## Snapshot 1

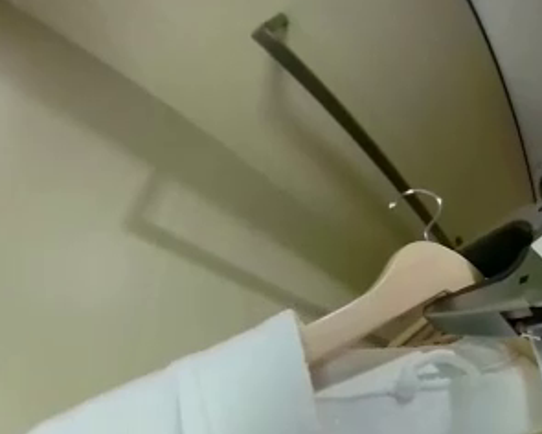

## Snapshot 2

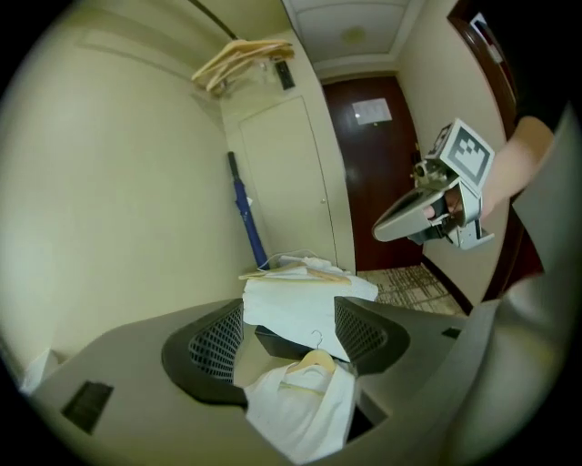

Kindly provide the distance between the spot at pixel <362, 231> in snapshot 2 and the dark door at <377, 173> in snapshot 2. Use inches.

They're about 22.6 inches apart.

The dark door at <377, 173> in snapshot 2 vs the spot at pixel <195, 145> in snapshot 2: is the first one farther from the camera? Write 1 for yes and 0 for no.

1

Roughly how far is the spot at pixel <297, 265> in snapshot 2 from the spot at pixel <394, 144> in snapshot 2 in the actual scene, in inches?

Close to 53.2 inches.

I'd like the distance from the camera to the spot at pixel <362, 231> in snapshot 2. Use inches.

About 50.2 inches.

